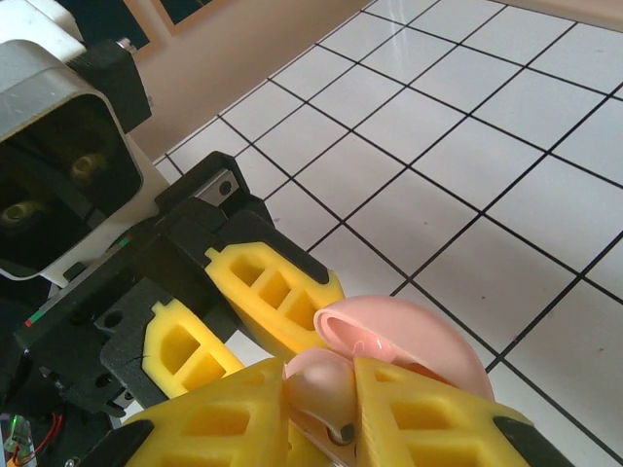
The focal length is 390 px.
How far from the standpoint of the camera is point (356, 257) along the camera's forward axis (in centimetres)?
39.3

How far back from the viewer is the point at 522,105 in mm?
436

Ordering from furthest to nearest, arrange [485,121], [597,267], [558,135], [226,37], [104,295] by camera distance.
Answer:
[226,37] → [485,121] → [558,135] → [597,267] → [104,295]

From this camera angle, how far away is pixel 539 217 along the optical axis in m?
0.359

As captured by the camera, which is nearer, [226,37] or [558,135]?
[558,135]

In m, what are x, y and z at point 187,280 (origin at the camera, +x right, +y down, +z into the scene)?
(-0.044, 0.015, 0.138)

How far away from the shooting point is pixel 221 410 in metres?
0.070

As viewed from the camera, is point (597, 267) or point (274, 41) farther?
point (274, 41)

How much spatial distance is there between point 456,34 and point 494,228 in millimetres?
327

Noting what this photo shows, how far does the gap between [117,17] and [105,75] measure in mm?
530

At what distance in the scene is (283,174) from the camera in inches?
19.15

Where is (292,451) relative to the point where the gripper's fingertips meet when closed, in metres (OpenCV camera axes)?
(-0.007, 0.019, 0.003)

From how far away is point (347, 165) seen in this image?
464 millimetres

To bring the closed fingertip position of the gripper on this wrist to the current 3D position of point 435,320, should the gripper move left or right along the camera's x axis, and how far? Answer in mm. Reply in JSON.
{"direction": "right", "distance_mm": 27}

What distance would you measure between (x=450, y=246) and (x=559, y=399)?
150 mm

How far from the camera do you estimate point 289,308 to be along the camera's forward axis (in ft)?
0.377

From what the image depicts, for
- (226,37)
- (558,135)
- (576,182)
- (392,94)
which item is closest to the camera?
(576,182)

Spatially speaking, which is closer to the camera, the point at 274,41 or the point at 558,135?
the point at 558,135

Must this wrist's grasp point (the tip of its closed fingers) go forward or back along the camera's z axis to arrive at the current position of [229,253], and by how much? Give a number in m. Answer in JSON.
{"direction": "forward", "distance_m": 0.030}

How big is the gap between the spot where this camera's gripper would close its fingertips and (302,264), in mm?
39

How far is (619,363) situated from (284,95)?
0.501 m

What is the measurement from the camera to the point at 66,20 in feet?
0.340

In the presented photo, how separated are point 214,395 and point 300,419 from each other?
24 millimetres

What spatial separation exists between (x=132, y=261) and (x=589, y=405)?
0.318 meters

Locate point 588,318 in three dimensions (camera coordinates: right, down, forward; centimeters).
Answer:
(22.1, 6.5, 30.3)

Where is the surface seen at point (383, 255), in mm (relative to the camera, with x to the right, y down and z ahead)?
(72, 18, 388)

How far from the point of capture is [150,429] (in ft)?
0.201
